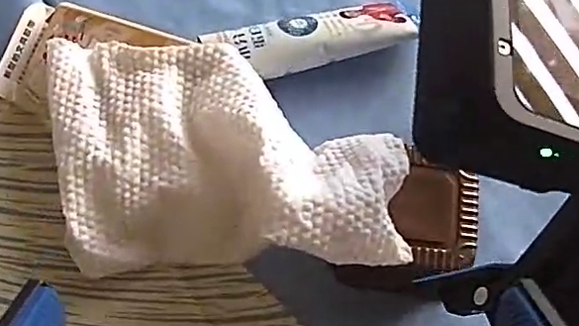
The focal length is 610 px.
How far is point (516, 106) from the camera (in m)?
0.13
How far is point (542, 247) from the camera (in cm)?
20.7
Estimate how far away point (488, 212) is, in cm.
29.1
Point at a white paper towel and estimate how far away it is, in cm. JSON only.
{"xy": [177, 157], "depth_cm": 23.6}
